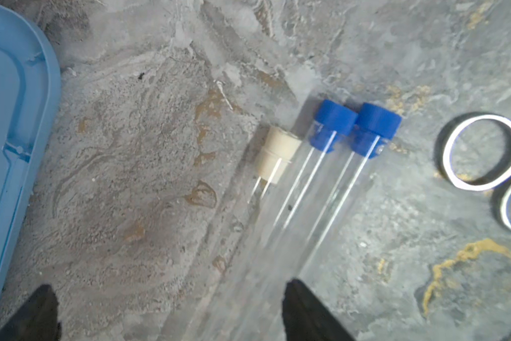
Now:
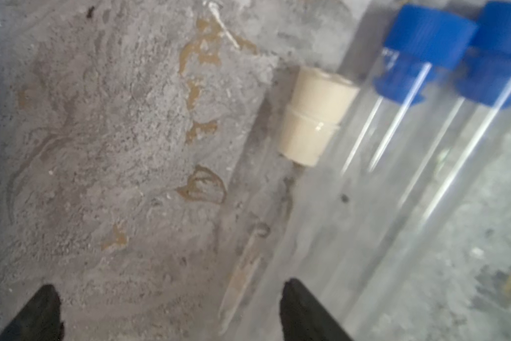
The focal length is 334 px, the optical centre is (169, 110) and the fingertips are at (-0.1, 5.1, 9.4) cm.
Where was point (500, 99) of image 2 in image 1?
[368, 153]
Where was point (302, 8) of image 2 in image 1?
[269, 91]
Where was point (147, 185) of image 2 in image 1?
[164, 193]
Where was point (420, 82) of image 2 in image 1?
[331, 140]
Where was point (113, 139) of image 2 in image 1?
[144, 159]
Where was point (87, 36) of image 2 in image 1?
[136, 90]
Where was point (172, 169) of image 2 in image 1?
[182, 182]
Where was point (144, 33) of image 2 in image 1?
[174, 93]
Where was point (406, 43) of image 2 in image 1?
[324, 119]
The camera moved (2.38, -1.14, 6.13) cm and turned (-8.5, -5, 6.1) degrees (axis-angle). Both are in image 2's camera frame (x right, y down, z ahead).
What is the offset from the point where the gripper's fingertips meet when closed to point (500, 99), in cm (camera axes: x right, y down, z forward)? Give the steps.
Same point in image 1: (368, 153)
Lens distortion: small
With the camera's turn undone = (368, 153) rotated by (8.5, 5, -6.1) degrees = (410, 80)
Shift in x = 410 - 500 = -90 px
Pixels from centre = 410 - 169 = 241 px
Depth = (focal length × move right - pixels from centre × move ahead) / shift = (334 × 2.38 - 241 × 6.13) / (-90) = (794.92 - 1477.33) / (-90) = -682.41 / (-90) = 7.6 cm
Right of the camera = (x - centre x) × depth / focal length = (500 - 169) × 7.6 / 334 = 7.5 cm
Down from the camera = (y - centre y) × depth / focal length = (99 - 110) × 7.6 / 334 = -0.3 cm
Offset = (right, down, depth) - fingertips = (7.5, -0.3, 7.6) - (-0.1, 5.1, 9.4) = (7.6, -5.4, -1.8) cm
If I closed now, would that point be between the fingertips? no
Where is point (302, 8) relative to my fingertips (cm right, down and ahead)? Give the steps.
Same point in image 1: (269, 91)
Lens distortion: small, but non-square pixels can throw off triangulation
Depth ≈ 9.2 cm
Right of the camera ≈ 3.7 cm
Down from the camera ≈ -2.6 cm
Offset = (right, down, depth) - fingertips = (3.7, -2.6, 9.2) - (-0.1, 5.1, 9.4) = (3.8, -7.7, -0.2) cm
If I closed now, would that point be between the fingertips? no
